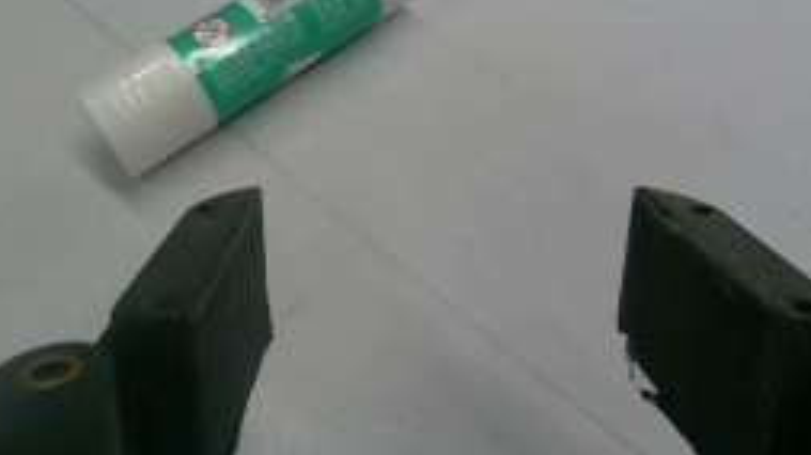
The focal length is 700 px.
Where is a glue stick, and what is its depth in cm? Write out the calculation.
Location: (245, 43)
Endpoints: (231, 5), (280, 84)
Apparent span = √((280 - 231)² + (84 - 5)²) = 93 px
Real span ≈ 2.3 cm
Depth = focal length × real span / apparent span = 700 × 2.3 / 93 = 17.3 cm
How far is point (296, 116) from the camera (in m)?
0.191
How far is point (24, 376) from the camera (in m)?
0.066
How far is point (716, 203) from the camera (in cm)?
16.9
